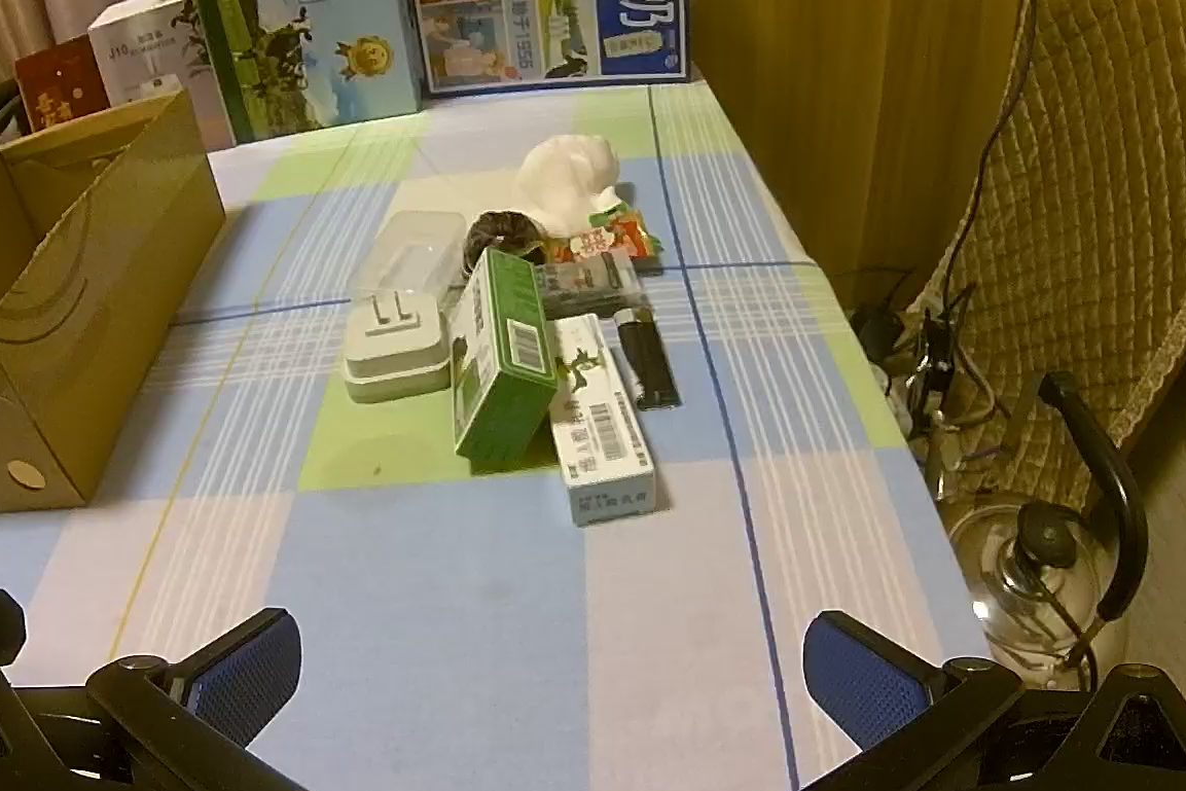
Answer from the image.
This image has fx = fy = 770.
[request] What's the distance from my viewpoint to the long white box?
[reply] 13.9 inches.
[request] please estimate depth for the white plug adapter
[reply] 16.6 inches.
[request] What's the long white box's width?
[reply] 1.6 inches.
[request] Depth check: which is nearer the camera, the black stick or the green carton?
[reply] The green carton.
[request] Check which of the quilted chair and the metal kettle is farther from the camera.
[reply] The quilted chair.
